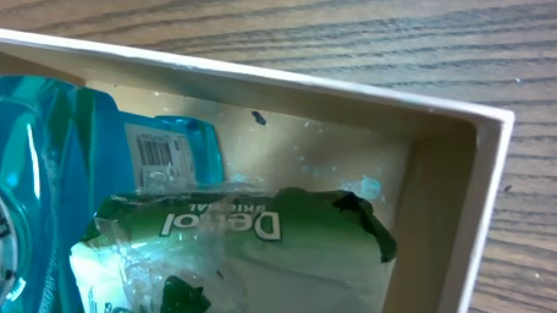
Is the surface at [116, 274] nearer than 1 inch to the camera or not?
No.
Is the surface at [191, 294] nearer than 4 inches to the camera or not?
Yes.
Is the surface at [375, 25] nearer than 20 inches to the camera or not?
Yes.
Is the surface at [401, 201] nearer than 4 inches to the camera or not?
No.
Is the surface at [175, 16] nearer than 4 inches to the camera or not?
No.
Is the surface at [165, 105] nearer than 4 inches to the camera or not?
No.
